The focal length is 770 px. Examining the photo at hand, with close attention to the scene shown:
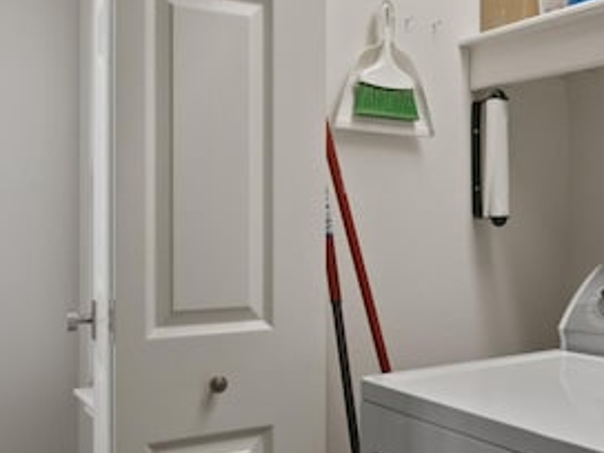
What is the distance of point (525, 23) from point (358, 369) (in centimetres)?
95

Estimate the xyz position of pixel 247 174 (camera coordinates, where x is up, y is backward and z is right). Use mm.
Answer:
(109, -1684, -107)

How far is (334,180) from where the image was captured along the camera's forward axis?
5.96 feet

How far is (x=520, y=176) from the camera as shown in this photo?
216cm

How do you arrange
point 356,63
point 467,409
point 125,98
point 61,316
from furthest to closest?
point 61,316 > point 356,63 > point 125,98 > point 467,409

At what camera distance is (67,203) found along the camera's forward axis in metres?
3.23

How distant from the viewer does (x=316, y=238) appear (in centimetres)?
173

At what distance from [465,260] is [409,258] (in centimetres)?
18

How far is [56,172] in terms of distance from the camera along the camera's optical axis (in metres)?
3.21

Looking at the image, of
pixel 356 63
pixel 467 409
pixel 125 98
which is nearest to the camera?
pixel 467 409

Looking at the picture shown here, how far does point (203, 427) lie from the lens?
1.65 metres

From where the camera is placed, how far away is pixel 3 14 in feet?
10.3

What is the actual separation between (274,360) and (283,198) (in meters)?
0.35

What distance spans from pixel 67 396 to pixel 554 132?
213 cm

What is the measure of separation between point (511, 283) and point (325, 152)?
2.40 ft

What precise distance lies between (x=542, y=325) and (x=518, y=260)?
220 mm

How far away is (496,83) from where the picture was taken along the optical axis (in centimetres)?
200

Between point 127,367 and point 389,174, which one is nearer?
point 127,367

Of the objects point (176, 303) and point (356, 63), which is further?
point (356, 63)

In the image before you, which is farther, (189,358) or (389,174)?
(389,174)

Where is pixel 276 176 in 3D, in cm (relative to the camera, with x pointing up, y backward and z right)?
(11, -170, -5)

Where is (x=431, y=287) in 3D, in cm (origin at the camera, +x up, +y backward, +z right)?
(-16, -202, 34)

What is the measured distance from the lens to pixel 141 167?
160 cm
